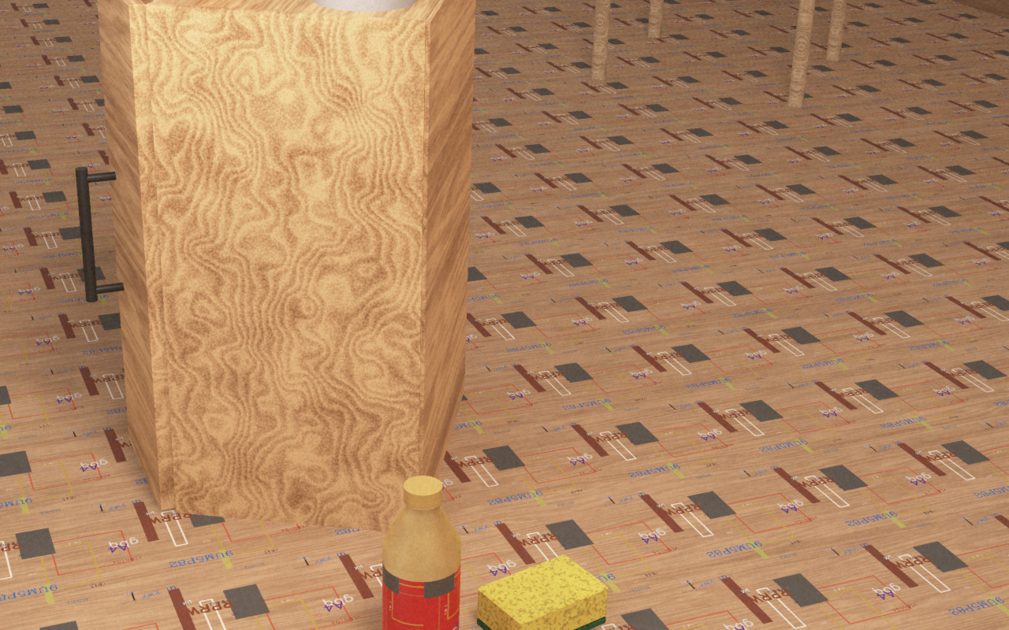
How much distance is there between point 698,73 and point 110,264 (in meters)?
1.39

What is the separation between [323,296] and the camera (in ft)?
4.33

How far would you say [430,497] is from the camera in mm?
1152

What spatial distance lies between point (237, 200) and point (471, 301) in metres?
0.65

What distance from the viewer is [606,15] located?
9.321ft

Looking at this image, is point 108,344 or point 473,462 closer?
point 473,462

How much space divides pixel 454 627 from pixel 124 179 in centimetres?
50.3

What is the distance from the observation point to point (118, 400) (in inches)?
64.15

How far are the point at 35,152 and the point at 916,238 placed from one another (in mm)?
1348

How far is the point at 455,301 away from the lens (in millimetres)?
1531

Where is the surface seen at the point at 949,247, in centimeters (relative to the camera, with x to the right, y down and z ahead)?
(62.8, -9.5, 214.2)

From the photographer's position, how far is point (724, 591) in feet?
4.40

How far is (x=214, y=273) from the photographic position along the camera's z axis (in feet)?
4.34

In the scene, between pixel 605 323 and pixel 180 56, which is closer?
pixel 180 56

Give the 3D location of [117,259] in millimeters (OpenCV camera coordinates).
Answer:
(-373, -53, 1460)

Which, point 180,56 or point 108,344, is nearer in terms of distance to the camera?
point 180,56

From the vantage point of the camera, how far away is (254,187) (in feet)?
4.22
